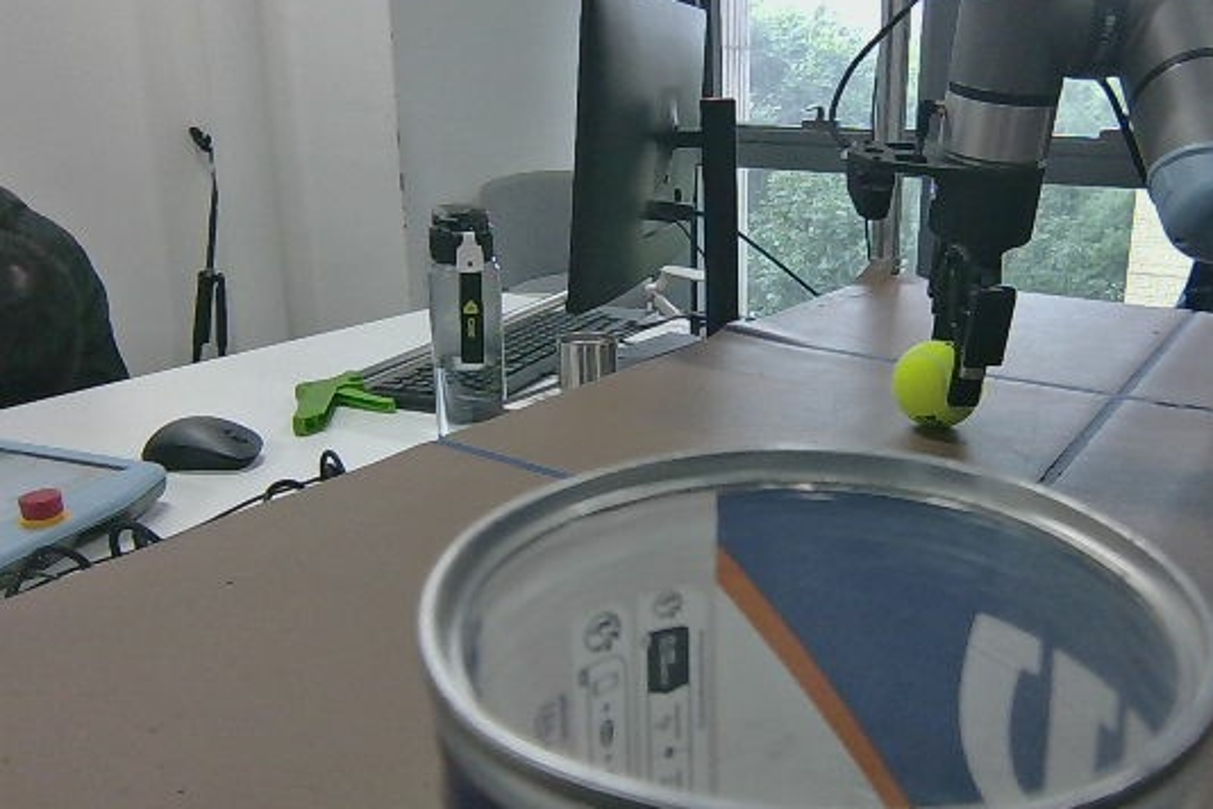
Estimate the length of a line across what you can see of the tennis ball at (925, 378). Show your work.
True span ≈ 6.4 cm
Edge pixels: (915, 347), (943, 428)
Span in the image = √((943 - 915)² + (428 - 347)²) = 86 px
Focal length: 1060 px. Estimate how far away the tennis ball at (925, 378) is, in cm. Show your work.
Distance from the camera = focal length · true span / span in the image = 1060 · 6.4 / 86 = 78.9 cm
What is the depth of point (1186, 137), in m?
0.606
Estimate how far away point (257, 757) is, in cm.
41.2
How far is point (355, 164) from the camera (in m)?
2.338
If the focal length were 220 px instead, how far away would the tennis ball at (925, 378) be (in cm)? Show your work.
Distance from the camera = focal length · true span / span in the image = 220 · 6.4 / 86 = 16.4 cm
